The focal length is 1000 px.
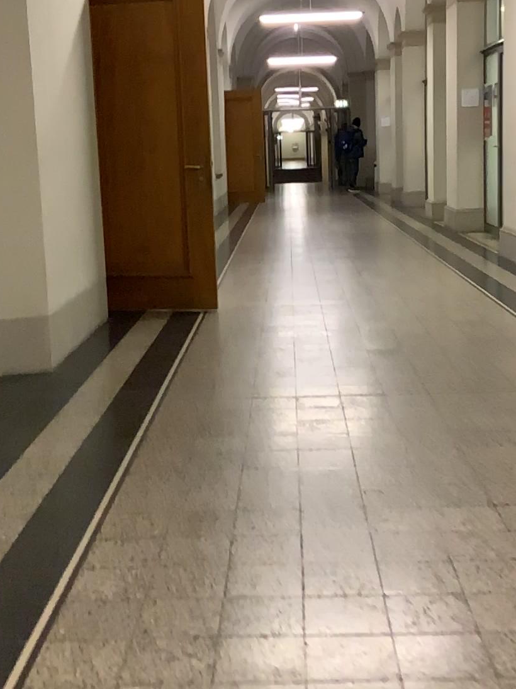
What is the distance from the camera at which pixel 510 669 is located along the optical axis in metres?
2.17

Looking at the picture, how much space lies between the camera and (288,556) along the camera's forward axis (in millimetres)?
2804

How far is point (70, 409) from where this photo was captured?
4.37 m

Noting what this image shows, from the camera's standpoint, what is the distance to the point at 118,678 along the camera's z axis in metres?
2.20

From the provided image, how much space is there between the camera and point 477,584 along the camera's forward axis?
2.58m

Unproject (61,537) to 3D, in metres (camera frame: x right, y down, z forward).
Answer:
(-0.57, 0.56, 2.98)

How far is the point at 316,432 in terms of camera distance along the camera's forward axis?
3.91 metres

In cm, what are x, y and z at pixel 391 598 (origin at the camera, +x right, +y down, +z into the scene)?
(33, 63, 252)

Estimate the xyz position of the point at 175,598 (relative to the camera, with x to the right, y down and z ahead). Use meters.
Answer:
(-0.21, 0.64, 2.57)

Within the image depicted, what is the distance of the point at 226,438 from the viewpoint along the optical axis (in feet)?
12.7

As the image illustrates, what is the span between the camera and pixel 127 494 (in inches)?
131

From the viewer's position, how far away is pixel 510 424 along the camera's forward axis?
156 inches
